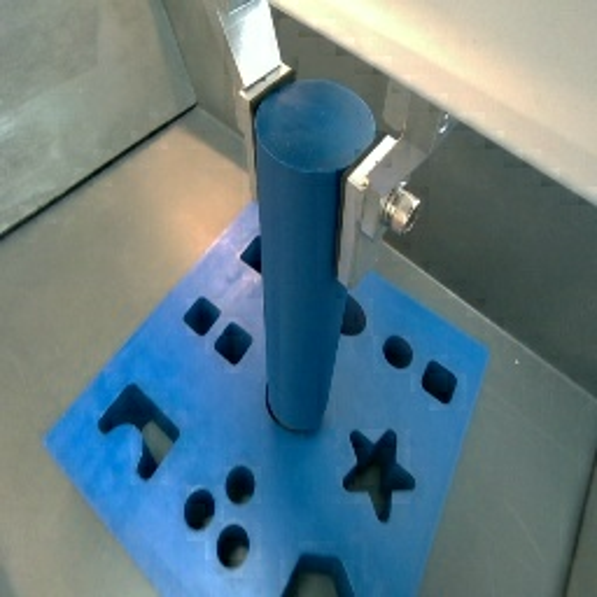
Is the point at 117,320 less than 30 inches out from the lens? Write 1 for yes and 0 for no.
1
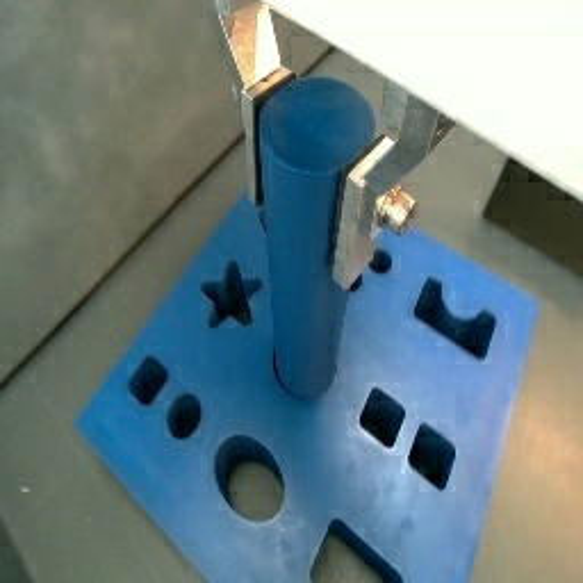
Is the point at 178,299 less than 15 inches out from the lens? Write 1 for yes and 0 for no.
1
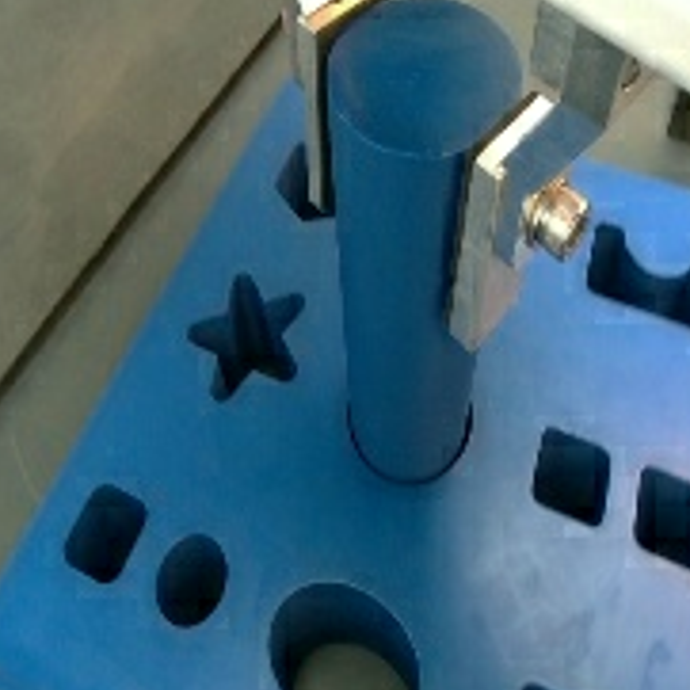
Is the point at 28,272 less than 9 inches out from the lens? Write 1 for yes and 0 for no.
0
